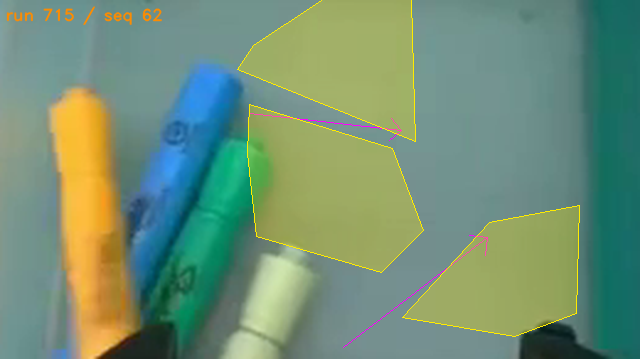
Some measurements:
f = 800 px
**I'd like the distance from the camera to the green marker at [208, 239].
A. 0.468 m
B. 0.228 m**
B

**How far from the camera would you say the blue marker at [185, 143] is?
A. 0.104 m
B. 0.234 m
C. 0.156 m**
B

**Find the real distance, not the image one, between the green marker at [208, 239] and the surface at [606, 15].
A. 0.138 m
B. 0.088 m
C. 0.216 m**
A

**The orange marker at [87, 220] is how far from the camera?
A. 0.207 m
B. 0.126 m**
A

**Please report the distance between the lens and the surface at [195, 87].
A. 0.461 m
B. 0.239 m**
B

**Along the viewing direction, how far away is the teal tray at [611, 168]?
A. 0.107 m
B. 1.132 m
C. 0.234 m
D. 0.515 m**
C

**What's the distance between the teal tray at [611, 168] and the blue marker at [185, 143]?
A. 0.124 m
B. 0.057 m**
A

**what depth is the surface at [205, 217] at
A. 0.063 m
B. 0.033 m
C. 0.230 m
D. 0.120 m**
C

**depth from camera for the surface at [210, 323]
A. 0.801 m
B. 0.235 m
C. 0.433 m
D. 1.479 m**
B

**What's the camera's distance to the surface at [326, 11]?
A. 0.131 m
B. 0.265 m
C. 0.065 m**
B

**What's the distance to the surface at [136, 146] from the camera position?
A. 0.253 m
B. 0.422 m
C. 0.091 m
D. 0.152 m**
A

